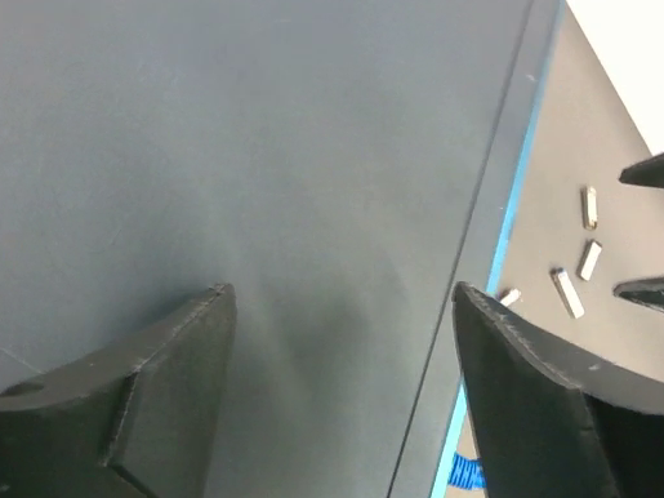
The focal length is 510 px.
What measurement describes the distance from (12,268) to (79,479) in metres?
0.091

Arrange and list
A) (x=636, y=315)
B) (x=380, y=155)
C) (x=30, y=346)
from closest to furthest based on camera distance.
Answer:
(x=30, y=346) < (x=380, y=155) < (x=636, y=315)

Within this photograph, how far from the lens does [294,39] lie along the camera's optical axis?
0.188 m

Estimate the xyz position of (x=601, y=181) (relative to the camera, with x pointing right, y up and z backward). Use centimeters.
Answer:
(36.7, 9.2, -67.2)

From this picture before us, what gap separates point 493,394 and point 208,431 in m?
0.070

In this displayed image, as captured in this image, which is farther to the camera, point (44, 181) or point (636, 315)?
point (636, 315)

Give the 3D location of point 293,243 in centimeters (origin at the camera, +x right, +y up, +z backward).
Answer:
(-1.3, 0.2, -17.1)

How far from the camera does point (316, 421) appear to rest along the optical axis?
162 millimetres

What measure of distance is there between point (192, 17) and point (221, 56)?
0.017 m

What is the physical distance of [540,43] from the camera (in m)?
0.241

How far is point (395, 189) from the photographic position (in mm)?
191

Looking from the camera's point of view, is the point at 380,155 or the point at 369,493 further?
the point at 380,155

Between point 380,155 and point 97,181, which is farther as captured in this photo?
point 380,155

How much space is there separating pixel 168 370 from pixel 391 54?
15.7 cm

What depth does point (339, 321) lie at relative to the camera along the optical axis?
6.77 inches

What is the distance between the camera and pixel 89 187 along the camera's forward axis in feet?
0.491

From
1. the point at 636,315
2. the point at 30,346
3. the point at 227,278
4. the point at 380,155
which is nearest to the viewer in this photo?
the point at 30,346

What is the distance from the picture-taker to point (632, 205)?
0.682 m

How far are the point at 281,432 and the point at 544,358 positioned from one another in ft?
0.306

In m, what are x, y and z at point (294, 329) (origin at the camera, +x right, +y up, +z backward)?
(-0.012, -0.026, -0.165)

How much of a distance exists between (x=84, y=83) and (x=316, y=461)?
0.454 feet

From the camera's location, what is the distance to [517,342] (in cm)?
9.8

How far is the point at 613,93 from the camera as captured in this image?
2.406 ft
